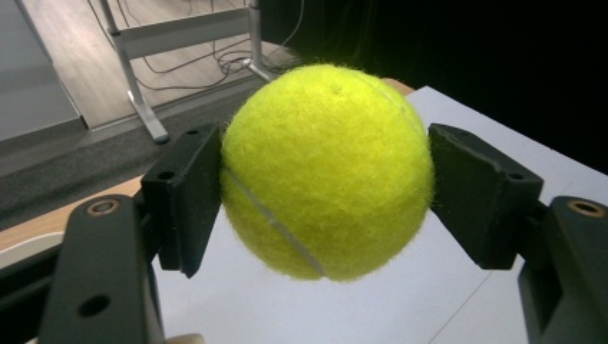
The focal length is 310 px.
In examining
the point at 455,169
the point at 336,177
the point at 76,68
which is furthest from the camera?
the point at 76,68

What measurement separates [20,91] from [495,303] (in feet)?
5.982

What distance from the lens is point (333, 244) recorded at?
71 mm

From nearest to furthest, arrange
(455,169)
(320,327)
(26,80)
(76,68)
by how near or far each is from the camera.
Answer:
(455,169) → (320,327) → (26,80) → (76,68)

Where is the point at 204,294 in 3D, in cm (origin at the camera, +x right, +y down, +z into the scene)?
(-10.0, 12.4, 31.2)

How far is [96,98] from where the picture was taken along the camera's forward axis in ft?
5.847

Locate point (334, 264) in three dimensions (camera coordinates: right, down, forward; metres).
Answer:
(0.008, 0.022, 0.075)

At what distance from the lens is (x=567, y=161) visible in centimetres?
49.6

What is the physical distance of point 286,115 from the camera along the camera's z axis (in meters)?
0.068

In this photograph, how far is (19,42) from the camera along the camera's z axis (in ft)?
4.124

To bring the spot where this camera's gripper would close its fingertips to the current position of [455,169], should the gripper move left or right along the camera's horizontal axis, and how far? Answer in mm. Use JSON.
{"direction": "right", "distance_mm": 39}

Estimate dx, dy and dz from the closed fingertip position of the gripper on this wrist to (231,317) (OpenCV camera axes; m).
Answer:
(-0.074, 0.144, 0.190)

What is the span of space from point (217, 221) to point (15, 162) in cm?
154.4

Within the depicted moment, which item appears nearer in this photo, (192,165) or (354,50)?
(192,165)

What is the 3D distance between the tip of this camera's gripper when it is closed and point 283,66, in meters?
2.205

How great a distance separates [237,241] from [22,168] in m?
1.525

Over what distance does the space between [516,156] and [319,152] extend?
55.1 centimetres

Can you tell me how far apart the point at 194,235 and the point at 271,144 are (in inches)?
1.32

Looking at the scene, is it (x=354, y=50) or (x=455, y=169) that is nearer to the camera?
(x=455, y=169)

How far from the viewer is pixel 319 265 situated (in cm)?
7.6

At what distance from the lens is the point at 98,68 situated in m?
2.047

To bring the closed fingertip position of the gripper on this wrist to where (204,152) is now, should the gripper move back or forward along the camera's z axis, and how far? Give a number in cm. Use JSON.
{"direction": "back", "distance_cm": 2.1}

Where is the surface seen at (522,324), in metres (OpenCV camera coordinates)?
(0.220, 0.153, 0.309)

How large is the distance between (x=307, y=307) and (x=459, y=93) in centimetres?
129.8

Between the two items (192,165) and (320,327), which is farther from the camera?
(320,327)

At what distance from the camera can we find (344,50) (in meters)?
1.780

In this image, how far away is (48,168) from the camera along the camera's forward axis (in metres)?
1.360
